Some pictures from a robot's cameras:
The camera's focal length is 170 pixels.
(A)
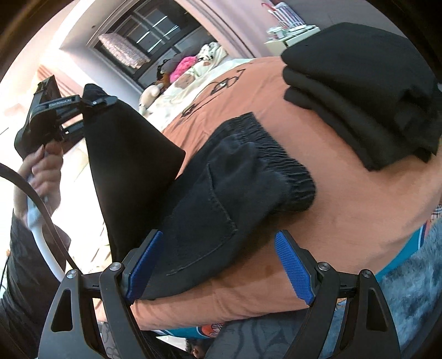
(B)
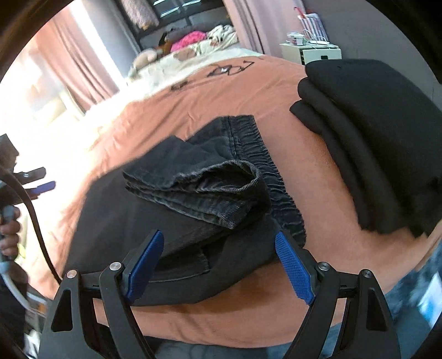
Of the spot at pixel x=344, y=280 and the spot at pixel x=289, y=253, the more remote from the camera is the spot at pixel x=289, y=253.
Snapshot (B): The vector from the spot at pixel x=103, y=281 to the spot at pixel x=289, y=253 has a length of 9.0 cm.
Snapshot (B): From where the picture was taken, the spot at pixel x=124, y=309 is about 4.1 cm away.
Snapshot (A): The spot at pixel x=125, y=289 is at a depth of 5.2 cm.
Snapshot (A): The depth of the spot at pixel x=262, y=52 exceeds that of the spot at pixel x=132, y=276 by 104.1 cm.
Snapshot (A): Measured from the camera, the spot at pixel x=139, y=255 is 7.3 cm away.
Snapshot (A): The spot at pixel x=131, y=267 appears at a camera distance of 6.4 cm.
